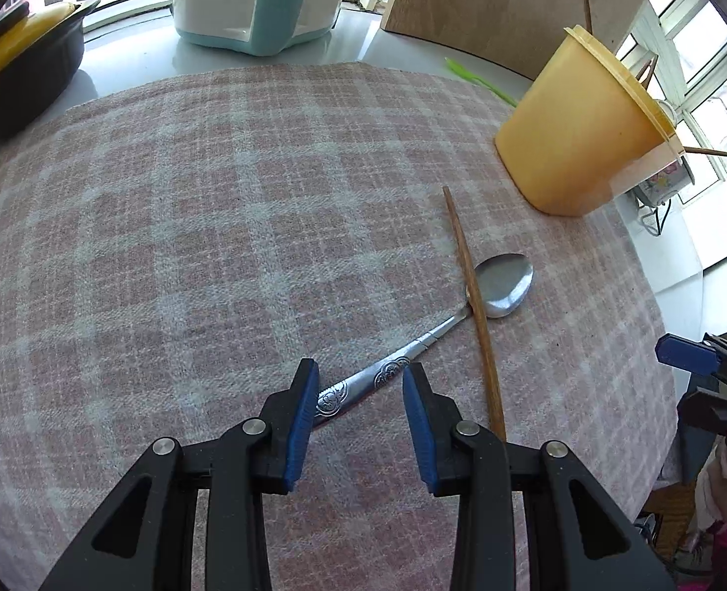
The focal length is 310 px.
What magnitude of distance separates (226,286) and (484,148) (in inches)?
8.94

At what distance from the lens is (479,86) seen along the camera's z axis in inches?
10.96

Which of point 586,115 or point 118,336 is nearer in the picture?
point 118,336

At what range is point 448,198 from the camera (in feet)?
0.60

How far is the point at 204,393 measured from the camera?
108 mm

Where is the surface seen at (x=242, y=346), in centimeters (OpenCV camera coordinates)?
(-5.1, 2.2, 12.0)

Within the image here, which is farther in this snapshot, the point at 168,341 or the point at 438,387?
the point at 438,387

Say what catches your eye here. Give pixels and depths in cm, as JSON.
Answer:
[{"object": "metal spoon", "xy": [456, 317], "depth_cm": 15.7}, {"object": "pink plaid cloth", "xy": [159, 218], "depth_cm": 12.3}]

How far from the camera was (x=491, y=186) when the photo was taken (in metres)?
0.21

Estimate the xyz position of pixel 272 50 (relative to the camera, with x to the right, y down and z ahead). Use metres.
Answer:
(-0.068, -0.186, 0.168)

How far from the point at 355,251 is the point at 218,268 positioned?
67mm

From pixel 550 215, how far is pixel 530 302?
102 mm

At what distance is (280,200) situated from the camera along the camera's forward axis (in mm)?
147

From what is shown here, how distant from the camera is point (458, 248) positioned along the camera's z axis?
0.17 metres

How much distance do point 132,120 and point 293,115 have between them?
114 mm

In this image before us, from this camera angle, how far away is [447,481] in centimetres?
6.4

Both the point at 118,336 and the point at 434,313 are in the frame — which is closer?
the point at 118,336

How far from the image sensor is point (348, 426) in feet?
0.40
